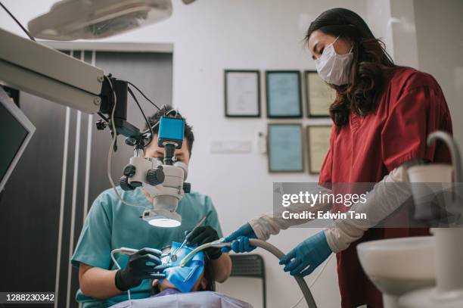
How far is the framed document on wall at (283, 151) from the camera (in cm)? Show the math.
Endpoints: (285, 123), (285, 172)
True span ~ 30.1 cm
Span in pixels = 172 - 123 = 49 px
Focal length ~ 400 px
Distance = focal length * true span / span in pixels = 400 * 30.1 / 49 = 245.7 cm
